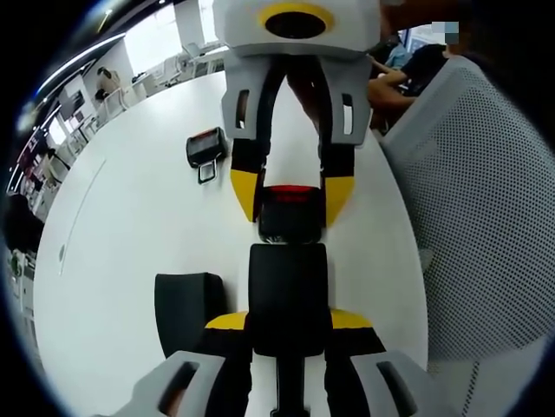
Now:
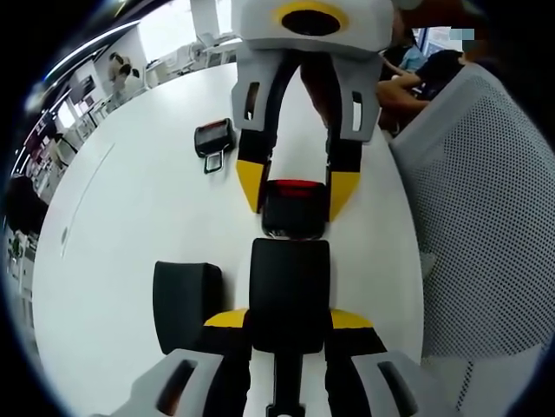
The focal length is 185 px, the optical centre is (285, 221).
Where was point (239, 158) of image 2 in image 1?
[233, 168]
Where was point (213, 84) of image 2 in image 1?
[201, 94]
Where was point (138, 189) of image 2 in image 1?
[133, 203]
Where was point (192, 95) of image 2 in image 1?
[181, 106]
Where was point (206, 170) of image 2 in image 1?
[200, 180]
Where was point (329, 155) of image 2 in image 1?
[322, 161]
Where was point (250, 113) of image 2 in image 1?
[241, 121]
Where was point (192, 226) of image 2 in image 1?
[190, 236]
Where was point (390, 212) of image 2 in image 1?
[385, 210]
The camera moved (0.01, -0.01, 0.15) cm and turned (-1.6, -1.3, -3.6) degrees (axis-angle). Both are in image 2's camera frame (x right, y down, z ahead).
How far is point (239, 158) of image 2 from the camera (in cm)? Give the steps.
Match in image 1: (233, 168)
Lens distortion: small
With the camera's turn undone = (233, 168) rotated by (1.6, 1.3, 3.6) degrees = (241, 160)
Disparity in x = 241 - 239 = 2 px, too small to triangulate
Estimated depth ~ 13.3 cm
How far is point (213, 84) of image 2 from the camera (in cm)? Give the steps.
Match in image 1: (201, 94)
Lens distortion: too large to triangulate
Estimated depth ~ 32.7 cm
